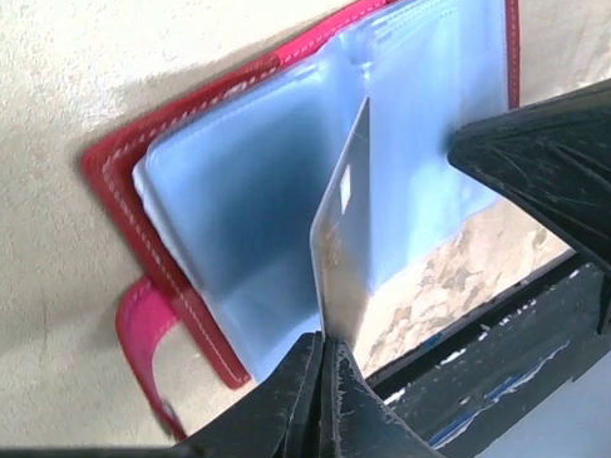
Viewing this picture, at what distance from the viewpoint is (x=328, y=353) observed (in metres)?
0.125

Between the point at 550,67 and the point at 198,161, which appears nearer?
the point at 198,161

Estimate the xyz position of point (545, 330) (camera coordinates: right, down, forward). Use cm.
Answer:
(15.8, 6.7, 33.9)

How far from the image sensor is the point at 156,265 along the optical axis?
0.157 metres

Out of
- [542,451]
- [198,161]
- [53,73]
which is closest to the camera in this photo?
[53,73]

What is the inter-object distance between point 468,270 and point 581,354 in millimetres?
201

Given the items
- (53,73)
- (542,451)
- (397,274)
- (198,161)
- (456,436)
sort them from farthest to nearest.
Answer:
1. (542,451)
2. (456,436)
3. (397,274)
4. (198,161)
5. (53,73)

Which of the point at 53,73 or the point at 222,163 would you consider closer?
the point at 53,73

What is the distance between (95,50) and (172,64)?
0.060ft

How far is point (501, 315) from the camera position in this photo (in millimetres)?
303

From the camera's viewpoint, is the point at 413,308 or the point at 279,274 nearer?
the point at 279,274

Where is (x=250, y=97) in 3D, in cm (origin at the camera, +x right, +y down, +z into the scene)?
(-1.4, -3.5, 14.8)

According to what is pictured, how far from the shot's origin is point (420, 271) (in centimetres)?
24.0

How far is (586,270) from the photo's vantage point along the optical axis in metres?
0.342

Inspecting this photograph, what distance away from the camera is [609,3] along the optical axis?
239mm

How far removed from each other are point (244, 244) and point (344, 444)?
9.8 centimetres

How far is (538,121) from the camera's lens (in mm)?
168

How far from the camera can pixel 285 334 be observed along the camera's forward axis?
194mm

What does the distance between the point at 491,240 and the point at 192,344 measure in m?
0.159

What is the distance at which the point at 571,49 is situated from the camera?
0.774 ft

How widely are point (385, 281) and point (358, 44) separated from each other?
10.3 centimetres

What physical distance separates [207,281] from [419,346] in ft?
0.462

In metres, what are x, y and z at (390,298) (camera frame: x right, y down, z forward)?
(0.038, 0.031, 0.235)
